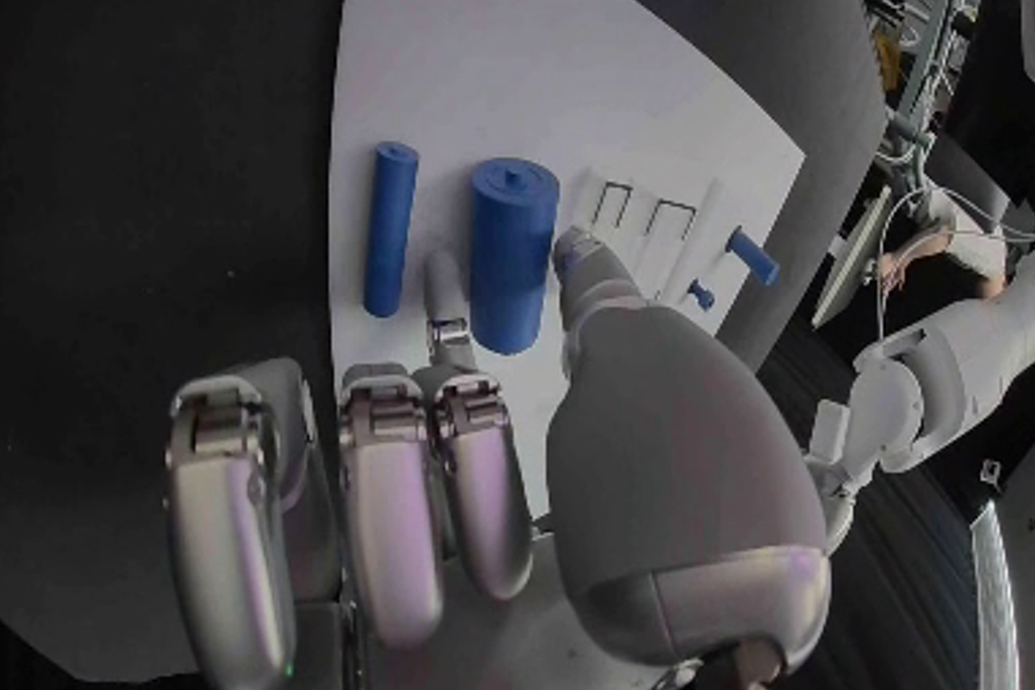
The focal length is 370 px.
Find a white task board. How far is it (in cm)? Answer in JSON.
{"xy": [468, 36], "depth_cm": 10.7}
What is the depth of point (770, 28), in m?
0.185
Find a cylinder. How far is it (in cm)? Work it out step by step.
Pixel: (395, 164)
Endpoints: (381, 316), (397, 146)
Span in the image = √((397 − 381)² + (316 − 146)²) = 171 px
Actual span ≈ 5.2 cm
Depth = focal length × actual span / span in the image = 370 × 5.2 / 171 = 11.3 cm
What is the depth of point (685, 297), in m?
0.285
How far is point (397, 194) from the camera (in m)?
0.108
